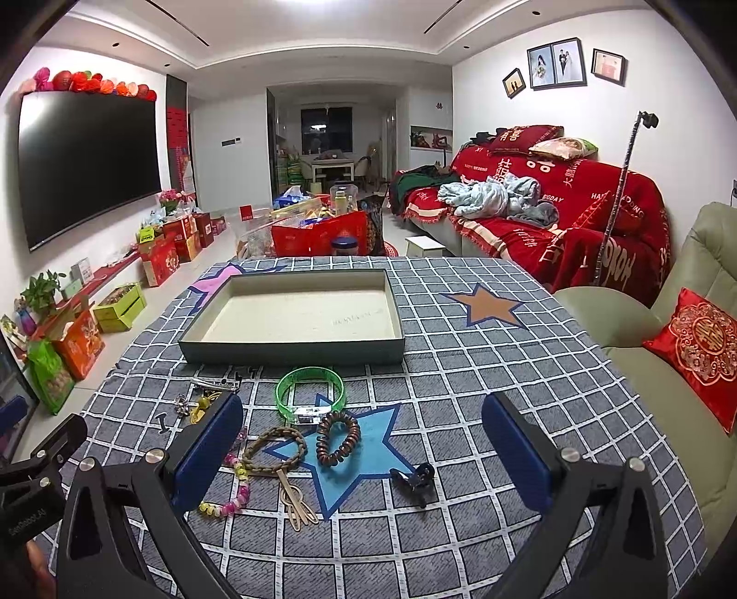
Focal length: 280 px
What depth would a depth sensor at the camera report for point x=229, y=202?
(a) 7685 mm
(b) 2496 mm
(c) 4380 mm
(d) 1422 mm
(c)
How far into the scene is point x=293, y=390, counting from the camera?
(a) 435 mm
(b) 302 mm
(b)
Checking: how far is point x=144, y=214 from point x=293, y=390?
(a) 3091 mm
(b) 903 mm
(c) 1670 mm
(a)
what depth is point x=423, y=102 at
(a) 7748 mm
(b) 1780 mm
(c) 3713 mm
(c)
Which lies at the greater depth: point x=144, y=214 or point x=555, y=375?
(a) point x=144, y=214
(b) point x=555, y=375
(a)
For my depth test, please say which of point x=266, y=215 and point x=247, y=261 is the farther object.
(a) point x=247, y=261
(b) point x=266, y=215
(b)
